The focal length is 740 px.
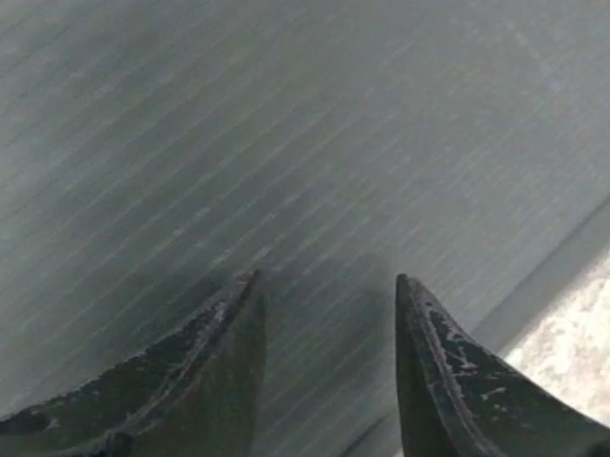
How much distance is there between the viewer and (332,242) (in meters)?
0.162

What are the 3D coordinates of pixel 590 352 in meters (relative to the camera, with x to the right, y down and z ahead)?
(0.135, 0.059, 0.339)

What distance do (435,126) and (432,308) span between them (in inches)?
2.40

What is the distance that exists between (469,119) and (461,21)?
0.075 ft

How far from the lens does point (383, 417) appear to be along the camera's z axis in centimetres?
17.8

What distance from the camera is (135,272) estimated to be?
147mm

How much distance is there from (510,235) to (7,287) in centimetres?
11.5

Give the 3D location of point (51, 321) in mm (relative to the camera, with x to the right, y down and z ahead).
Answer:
(-48, 18, 143)

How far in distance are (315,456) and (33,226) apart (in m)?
0.081

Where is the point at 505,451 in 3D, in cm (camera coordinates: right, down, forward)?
(1.8, 2.0, 6.6)

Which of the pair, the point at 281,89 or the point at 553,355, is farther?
the point at 553,355

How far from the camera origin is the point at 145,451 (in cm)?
6.9

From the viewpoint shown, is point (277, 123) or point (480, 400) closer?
point (480, 400)

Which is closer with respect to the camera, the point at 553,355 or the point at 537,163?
the point at 537,163

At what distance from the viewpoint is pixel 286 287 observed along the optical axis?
0.160 meters

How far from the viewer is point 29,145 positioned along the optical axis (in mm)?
136

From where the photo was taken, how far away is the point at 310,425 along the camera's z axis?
6.64 inches

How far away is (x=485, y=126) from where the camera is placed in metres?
0.172

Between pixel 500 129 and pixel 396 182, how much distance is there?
3.1 cm

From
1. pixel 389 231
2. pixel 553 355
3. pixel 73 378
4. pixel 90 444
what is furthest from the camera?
pixel 553 355

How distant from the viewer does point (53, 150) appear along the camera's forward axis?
0.137 m

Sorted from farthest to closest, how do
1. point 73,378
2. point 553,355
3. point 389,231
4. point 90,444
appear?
point 553,355, point 389,231, point 73,378, point 90,444

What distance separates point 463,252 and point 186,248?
2.66 inches
